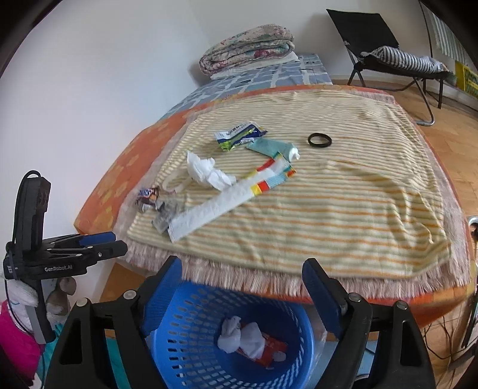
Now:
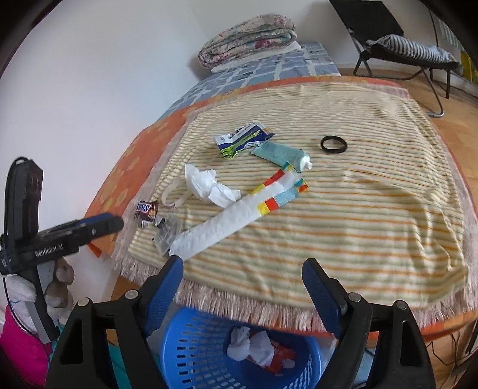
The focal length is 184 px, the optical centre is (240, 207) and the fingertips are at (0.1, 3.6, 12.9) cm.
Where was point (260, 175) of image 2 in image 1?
[254, 164]
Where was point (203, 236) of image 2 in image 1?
[201, 213]
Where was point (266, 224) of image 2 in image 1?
[257, 203]
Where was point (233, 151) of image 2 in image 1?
[230, 145]
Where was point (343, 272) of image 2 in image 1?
[328, 242]
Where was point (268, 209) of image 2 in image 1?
[260, 190]
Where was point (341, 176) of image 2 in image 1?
[325, 165]
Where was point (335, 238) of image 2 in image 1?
[319, 214]
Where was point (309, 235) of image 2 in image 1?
[297, 212]
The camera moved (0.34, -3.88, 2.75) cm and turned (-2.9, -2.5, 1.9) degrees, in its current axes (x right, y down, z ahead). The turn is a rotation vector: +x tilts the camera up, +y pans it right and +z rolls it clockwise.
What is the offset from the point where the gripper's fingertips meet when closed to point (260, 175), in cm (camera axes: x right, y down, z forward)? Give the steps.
Match in image 1: (254, 164)
Lens distortion: small
Corrected for the turn = (254, 164) rotated by (2.9, 2.5, -1.9) degrees = (261, 153)
Disparity in y = 153 - 175 = -22 px
Pixels from centre = 153 - 207 = -54 px
Depth = (focal length × move down - pixels from centre × move ahead) / disparity = (184 × (-3.88) - (-54) × 2.75) / (-22) = (-713.92 - (-148.5)) / (-22) = -565.42 / (-22) = 25.7 cm
Right of the camera ≈ 2.9 cm
Down from the camera ≈ -4.6 cm
Offset = (right, down, depth) - fingertips = (2.9, -4.6, 25.7) - (0.1, 3.6, 12.9) = (2.8, -8.2, 12.8) cm
Between the fingers? no
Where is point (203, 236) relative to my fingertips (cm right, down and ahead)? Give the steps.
Match in image 1: (201, 213)
Lens distortion: small
Corrected for the turn = (201, 213) rotated by (2.9, 2.5, -1.9) degrees = (209, 205)
Disparity in y = 205 - 236 = -31 px
Pixels from centre = 205 - 207 = -2 px
Depth = (focal length × move down - pixels from centre × move ahead) / disparity = (184 × (-3.88) - (-2) × 2.75) / (-31) = (-713.92 - (-5.5)) / (-31) = -708.42 / (-31) = 22.9 cm
Right of the camera = (x - centre x) × depth / focal length = (203 - 240) × 22.9 / 184 = -4.6 cm
Down from the camera = (y - centre y) × depth / focal length = (236 - 207) × 22.9 / 184 = 3.6 cm
Offset = (right, down, depth) - fingertips = (-4.6, 3.6, 22.9) - (0.1, 3.6, 12.9) = (-4.7, 0.0, 10.0) cm
Between the fingers? no
